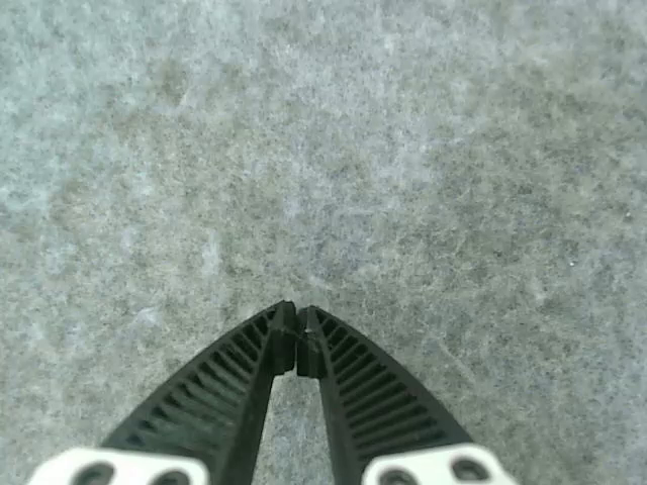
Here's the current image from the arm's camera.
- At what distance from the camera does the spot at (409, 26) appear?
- 15.3 cm
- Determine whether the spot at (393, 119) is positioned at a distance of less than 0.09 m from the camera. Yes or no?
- No
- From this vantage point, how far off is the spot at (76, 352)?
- 13.5 cm
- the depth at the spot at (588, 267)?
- 14.2 cm
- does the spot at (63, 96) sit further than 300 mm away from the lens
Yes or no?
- No
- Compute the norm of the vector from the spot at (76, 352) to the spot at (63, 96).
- 8.1 cm
